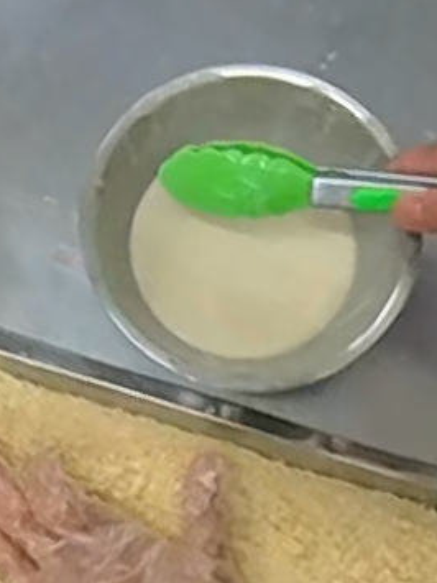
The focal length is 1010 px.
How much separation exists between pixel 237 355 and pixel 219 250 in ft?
0.197

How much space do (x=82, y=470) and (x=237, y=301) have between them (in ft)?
0.406

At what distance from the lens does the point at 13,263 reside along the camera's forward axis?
590 millimetres

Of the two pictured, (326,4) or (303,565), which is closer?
(303,565)

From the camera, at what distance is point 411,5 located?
2.111ft

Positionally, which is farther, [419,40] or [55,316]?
[419,40]

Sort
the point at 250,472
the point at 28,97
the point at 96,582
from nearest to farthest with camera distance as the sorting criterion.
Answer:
the point at 96,582
the point at 250,472
the point at 28,97

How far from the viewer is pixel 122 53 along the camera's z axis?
0.629 metres

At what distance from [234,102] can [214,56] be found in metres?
0.102

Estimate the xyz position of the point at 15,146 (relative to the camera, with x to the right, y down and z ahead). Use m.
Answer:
(-0.124, -0.088, 0.608)

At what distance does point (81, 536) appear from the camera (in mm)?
496

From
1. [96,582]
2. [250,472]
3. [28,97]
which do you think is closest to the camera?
[96,582]

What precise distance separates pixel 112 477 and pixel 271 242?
158 mm

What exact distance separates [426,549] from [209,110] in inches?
10.19

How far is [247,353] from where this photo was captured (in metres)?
0.555

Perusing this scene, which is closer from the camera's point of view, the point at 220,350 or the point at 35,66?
the point at 220,350

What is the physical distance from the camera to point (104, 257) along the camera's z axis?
0.528 meters

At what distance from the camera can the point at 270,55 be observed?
64.0 cm

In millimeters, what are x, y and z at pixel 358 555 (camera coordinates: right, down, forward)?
(72, 136, 529)

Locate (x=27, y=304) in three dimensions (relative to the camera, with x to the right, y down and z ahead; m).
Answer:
(-0.111, 0.007, 0.582)

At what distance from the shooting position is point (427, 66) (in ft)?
2.096

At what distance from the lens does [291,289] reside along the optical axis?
0.569m

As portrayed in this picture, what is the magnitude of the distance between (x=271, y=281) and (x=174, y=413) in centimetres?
9.2
